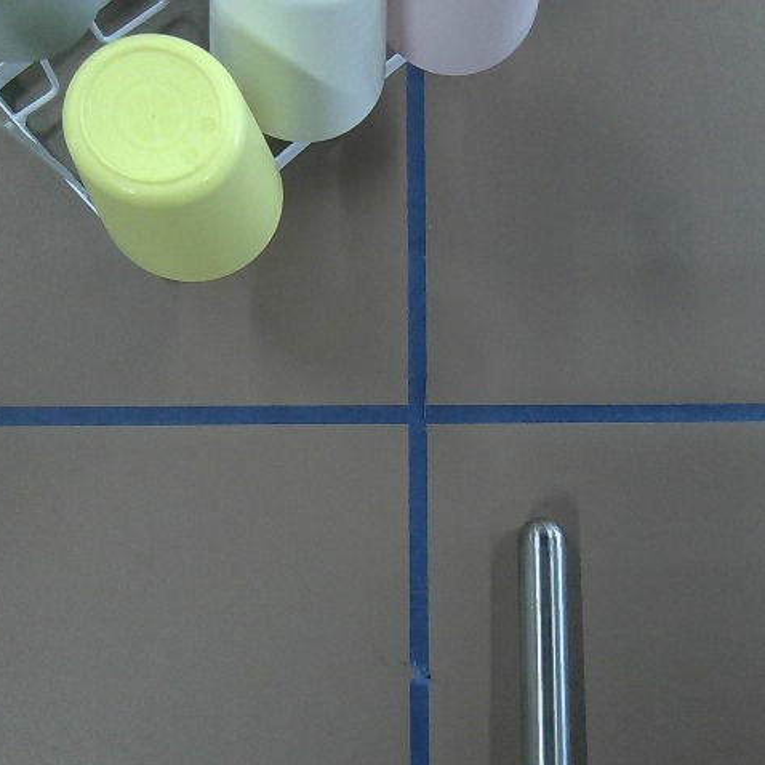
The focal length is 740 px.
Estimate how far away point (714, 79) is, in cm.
41.3
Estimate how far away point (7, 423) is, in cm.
38.2
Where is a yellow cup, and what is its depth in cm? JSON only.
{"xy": [168, 148], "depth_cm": 23.6}
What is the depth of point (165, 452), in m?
0.39
